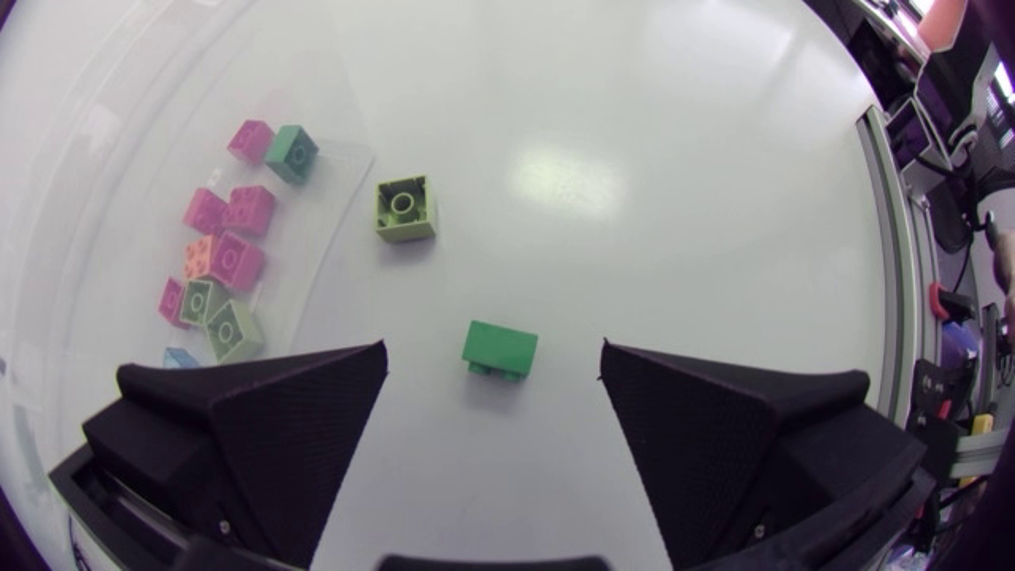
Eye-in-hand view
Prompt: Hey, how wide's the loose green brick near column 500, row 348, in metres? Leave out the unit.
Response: 0.022

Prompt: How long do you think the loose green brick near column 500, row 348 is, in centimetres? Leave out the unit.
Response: 3.1

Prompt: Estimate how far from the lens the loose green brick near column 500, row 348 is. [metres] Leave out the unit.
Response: 0.158

